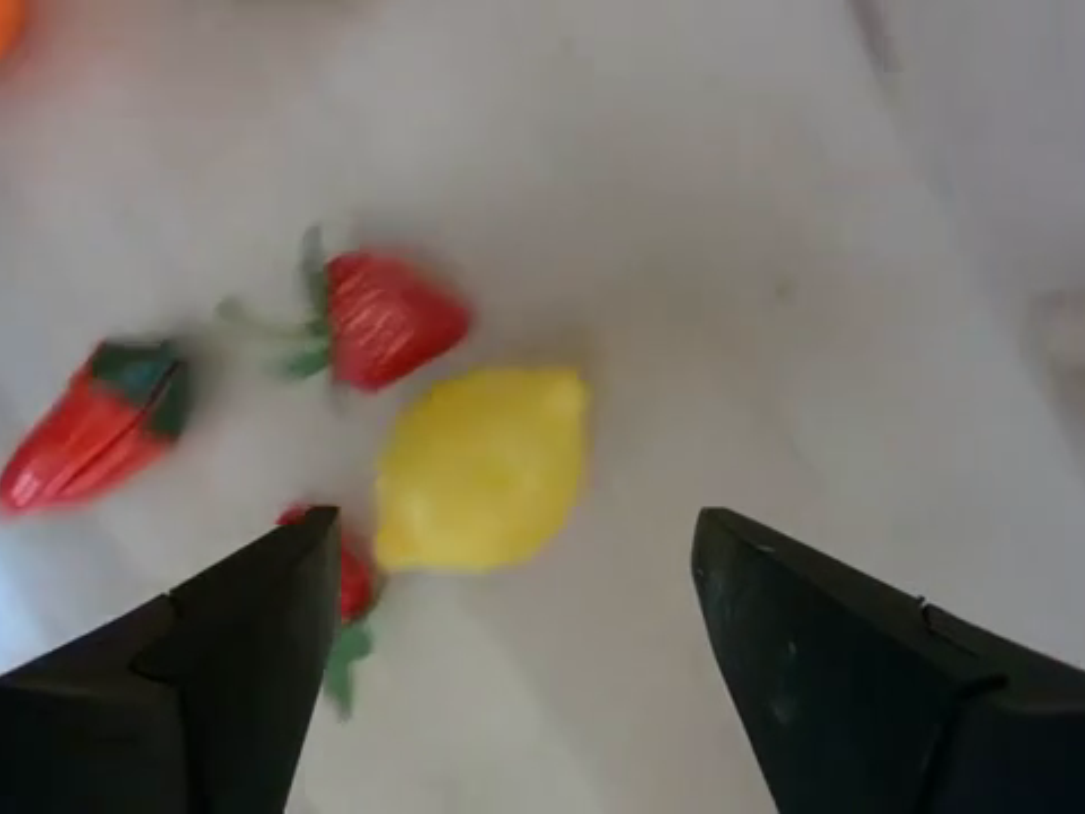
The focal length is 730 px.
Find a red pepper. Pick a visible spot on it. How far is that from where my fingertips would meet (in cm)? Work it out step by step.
Where the fingertips would meet: pixel (524, 542), depth ≈ 11.0 cm
Red pepper: pixel (111, 428), depth ≈ 17.8 cm
Forward = object depth − fingertip depth = 17.8 − 11.0 = 6.8 cm
Right of the fingertips ≈ -9.4 cm
Down from the fingertips ≈ -1.6 cm
Distance = √(forward² + right² + down²) = √(6.8² + (-9.4)² + (-1.6)²) = 11.7 cm
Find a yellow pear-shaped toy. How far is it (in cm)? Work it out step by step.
Position in the image: (482, 460)
Edge pixels: (378, 469), (582, 469)
Size in the image = 582 − 378 = 204 px
Real size ≈ 4.4 cm
Depth = focal length × real size ÷ size in the image = 730 × 4.4 ÷ 204 = 15.7 cm
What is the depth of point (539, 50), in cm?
15.5
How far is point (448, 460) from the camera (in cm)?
15.1
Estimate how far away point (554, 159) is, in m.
0.161
